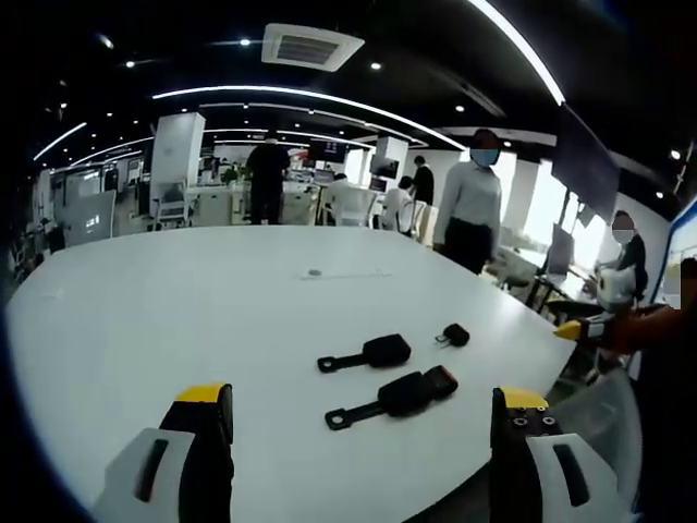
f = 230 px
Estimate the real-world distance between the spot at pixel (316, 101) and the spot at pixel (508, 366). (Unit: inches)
216.0 in
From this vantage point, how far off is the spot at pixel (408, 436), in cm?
24.9 cm
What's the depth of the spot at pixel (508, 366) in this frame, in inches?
15.7 in
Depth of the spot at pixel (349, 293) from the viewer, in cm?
57.5 cm
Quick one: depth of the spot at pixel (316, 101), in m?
3.913 m
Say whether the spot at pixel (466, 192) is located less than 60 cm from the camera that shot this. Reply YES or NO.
NO
